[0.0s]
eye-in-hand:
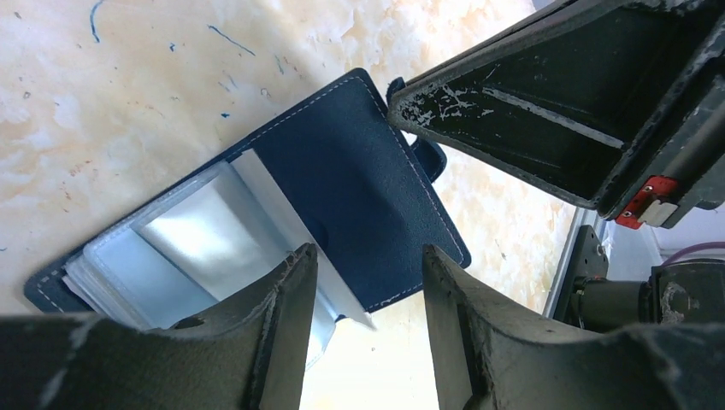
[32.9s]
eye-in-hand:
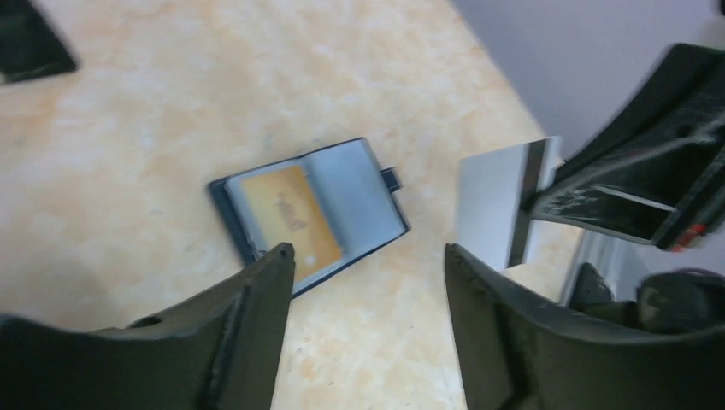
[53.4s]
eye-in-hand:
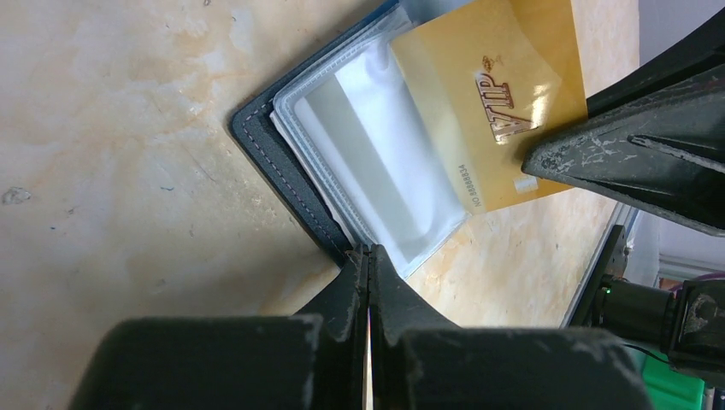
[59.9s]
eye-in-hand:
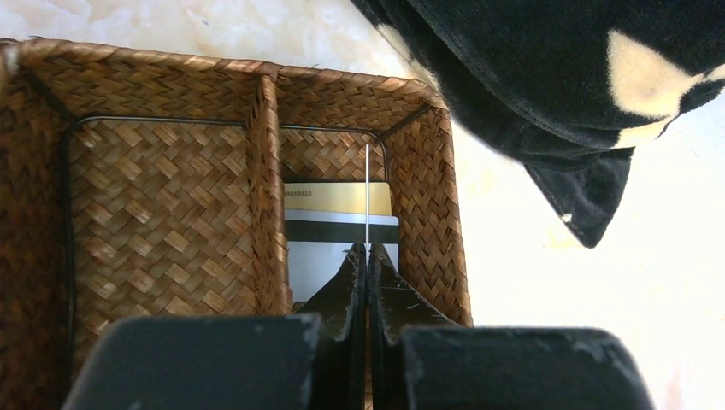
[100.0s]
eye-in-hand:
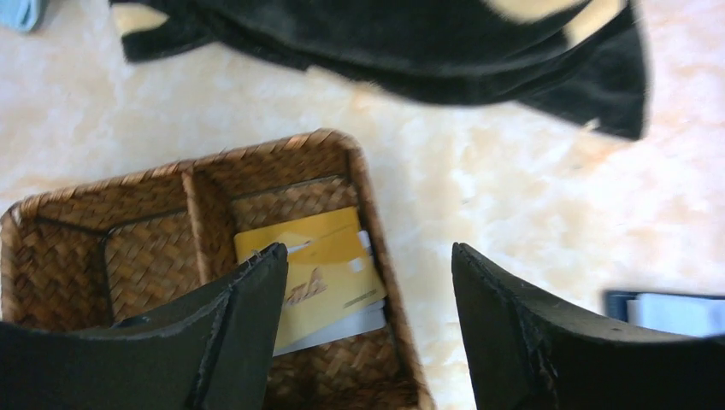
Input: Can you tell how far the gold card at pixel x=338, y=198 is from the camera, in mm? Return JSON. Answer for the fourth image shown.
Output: {"answer_mm": 233}
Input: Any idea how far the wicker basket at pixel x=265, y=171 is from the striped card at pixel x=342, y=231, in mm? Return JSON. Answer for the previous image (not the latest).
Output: {"answer_mm": 78}
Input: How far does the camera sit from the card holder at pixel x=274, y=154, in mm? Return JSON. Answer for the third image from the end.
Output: {"answer_mm": 119}
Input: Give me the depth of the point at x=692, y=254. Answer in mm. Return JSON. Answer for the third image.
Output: {"answer_mm": 655}
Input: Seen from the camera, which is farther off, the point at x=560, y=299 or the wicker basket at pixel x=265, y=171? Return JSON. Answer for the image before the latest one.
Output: {"answer": "point at x=560, y=299"}
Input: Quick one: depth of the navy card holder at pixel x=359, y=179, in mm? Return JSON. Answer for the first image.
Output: {"answer_mm": 154}
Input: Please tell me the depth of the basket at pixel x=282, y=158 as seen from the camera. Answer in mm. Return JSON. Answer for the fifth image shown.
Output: {"answer_mm": 221}
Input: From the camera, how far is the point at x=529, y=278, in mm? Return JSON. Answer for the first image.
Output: {"answer_mm": 344}
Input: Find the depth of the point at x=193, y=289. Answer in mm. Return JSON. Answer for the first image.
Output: {"answer_mm": 151}
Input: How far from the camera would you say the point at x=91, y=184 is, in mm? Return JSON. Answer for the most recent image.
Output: {"answer_mm": 203}
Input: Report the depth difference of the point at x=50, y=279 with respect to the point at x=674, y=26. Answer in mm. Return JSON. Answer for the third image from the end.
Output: {"answer_mm": -343}
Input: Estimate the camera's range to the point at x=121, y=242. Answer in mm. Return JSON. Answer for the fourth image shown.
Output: {"answer_mm": 193}
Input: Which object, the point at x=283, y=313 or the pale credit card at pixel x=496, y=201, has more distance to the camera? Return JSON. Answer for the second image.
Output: {"answer": "pale credit card at pixel x=496, y=201"}
